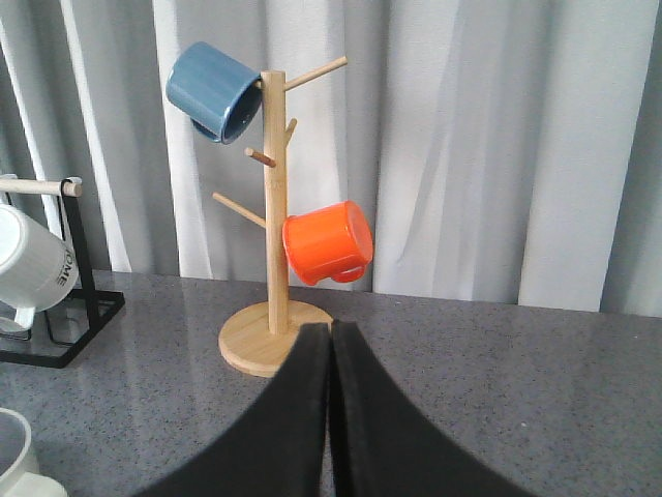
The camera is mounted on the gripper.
Q1. depth of the spot at pixel (241, 112)
No need to be exact. Write numbers in words.
A1. forty-nine centimetres

Q2. depth of the spot at pixel (487, 115)
No need to be exact. Write numbers in words.
A2. fifty-seven centimetres

Q3. depth of the spot at pixel (525, 200)
No need to be exact. Write numbers in words.
A3. sixty-one centimetres

Q4. depth of the spot at pixel (598, 257)
No need to be exact. Write numbers in words.
A4. sixty centimetres

Q5. depth of the spot at pixel (146, 139)
No need to be exact. Write numbers in words.
A5. sixty-eight centimetres

Q6. depth of the spot at pixel (527, 92)
No need to be exact. Write numbers in words.
A6. fifty-seven centimetres

